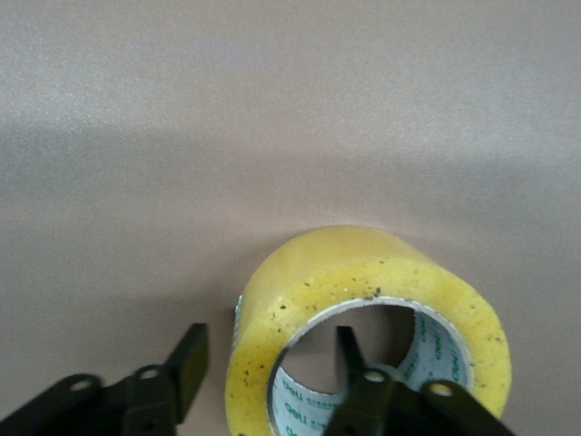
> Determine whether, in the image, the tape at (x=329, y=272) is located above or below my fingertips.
above
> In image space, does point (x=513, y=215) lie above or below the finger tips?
above
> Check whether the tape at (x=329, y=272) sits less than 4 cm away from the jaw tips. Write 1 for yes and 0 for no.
0
